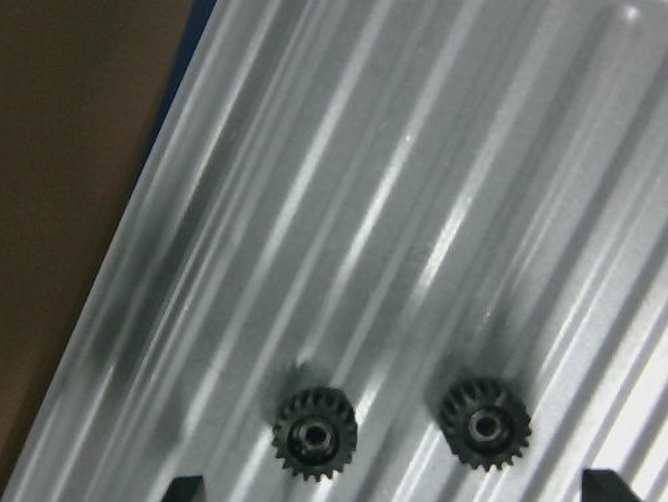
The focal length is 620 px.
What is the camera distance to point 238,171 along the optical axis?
0.16 m

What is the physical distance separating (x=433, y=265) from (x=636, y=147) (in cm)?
6.0

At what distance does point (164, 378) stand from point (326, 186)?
2.63 inches

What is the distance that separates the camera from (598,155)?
0.515 feet

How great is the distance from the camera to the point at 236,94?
0.16 meters

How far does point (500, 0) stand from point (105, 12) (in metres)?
0.10

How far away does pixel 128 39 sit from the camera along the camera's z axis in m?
0.16

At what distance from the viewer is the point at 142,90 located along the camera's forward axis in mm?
163

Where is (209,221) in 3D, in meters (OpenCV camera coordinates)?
(-0.032, -0.008, 0.162)

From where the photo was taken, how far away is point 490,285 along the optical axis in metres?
0.16

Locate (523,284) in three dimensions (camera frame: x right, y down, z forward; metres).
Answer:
(0.049, 0.009, 0.160)

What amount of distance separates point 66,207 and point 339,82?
79 millimetres

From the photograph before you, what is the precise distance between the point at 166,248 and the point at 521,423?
0.10 metres

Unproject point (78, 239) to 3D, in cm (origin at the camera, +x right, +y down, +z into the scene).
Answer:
(-6.8, -0.3, 16.6)

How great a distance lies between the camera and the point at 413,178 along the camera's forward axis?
0.522 ft

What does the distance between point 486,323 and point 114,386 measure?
100mm

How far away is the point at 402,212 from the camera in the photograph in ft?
0.52

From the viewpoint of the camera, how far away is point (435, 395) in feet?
0.53
